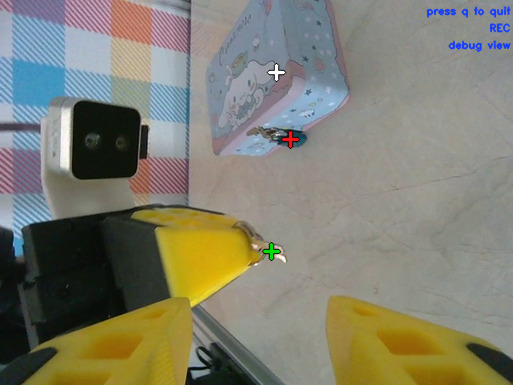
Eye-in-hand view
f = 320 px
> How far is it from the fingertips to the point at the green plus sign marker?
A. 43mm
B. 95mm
A
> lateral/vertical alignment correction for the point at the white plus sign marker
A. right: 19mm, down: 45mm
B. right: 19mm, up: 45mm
B
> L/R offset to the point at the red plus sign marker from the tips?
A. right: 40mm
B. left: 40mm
A
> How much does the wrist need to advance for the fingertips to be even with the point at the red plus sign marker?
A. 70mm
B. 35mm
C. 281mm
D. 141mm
C
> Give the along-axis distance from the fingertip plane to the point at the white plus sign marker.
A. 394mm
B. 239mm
B
